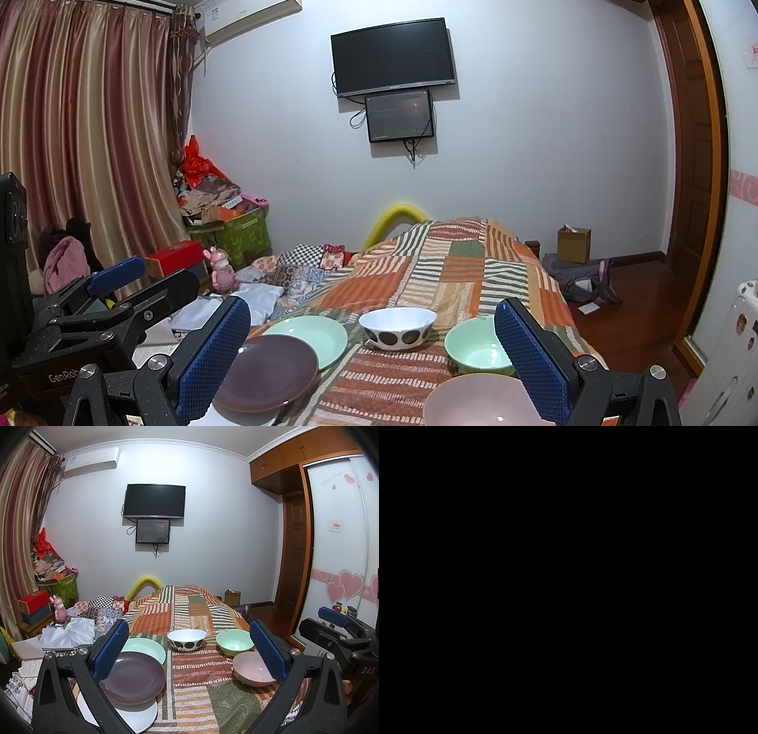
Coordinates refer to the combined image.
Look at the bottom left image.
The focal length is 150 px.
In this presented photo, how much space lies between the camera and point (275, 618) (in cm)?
193.9

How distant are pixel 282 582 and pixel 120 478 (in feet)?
9.591

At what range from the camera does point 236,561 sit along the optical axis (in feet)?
6.663

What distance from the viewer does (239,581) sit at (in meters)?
2.127

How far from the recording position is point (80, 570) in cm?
151.9

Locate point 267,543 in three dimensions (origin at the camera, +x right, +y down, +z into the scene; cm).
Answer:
(127.6, -57.6, 211.2)

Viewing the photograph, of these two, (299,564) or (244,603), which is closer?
(299,564)

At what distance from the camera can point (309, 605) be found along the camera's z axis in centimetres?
108.7

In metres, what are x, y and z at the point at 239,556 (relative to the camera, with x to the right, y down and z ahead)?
(0.735, -0.331, 2.030)

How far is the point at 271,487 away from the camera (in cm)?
173.0

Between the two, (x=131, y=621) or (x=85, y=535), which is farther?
(x=85, y=535)

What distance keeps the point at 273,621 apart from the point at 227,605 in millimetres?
1445

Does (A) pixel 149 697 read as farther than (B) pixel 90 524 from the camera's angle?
No

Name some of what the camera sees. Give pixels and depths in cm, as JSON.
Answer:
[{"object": "bedspread", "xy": [190, 616], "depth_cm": 76.4}]

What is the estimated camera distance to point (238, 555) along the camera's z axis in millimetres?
2019

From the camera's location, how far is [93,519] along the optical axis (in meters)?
1.434

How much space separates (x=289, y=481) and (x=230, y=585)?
1849mm

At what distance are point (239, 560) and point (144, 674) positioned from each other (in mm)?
1987
